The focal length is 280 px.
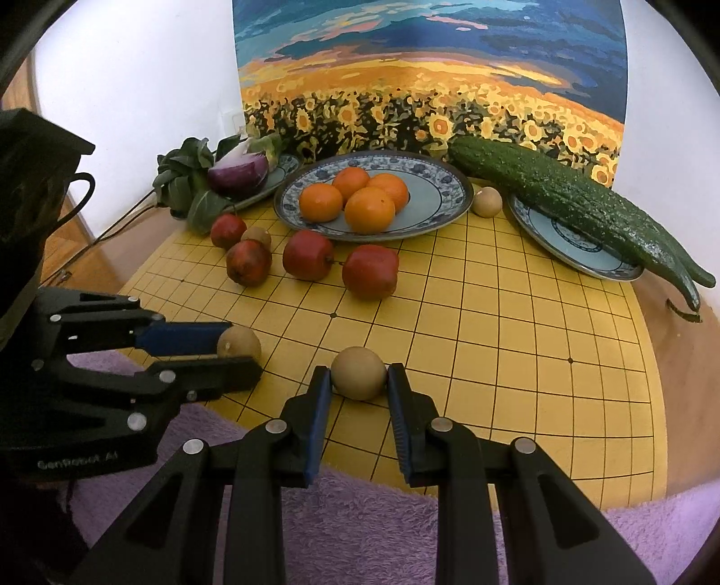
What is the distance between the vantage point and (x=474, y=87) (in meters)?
0.204

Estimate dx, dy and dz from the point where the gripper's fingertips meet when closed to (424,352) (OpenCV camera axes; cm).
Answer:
(3.2, -1.1, 0.8)

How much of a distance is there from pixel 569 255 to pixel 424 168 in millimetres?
169

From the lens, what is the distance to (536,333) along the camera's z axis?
13.6 centimetres

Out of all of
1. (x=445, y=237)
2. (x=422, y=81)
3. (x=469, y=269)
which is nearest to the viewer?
(x=469, y=269)

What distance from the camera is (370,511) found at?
86 mm

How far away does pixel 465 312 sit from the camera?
0.151 m

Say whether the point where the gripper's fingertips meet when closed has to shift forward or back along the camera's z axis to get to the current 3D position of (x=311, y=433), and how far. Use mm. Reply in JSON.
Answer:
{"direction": "back", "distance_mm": 54}

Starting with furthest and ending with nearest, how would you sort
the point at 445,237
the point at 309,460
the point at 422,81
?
the point at 422,81, the point at 445,237, the point at 309,460

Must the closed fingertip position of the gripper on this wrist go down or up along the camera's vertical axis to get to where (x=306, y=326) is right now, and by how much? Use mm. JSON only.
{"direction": "up", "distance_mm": 23}

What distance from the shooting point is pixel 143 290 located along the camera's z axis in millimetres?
198

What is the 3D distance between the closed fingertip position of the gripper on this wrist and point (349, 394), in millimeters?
16

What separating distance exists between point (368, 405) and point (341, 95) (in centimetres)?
32.3

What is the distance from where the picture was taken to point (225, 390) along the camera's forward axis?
10.8 cm

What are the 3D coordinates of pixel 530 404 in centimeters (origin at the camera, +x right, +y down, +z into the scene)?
(8.3, 5.0, 11.1)

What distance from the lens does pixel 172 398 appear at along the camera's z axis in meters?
0.081

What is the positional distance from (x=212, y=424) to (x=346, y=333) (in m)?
0.089

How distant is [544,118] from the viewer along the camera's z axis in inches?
7.60

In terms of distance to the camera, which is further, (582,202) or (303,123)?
(303,123)

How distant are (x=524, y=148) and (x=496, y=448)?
10.20 inches

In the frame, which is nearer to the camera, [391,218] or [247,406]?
[247,406]

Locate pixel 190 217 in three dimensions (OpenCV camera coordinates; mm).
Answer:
(-165, -82, 222)

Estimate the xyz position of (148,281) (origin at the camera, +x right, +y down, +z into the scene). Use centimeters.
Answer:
(-20.1, -2.0, 20.6)

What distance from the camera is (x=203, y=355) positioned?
134 millimetres

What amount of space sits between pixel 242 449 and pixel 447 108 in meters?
0.325

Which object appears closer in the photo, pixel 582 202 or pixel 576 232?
pixel 582 202

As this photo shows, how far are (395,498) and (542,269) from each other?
0.174 m
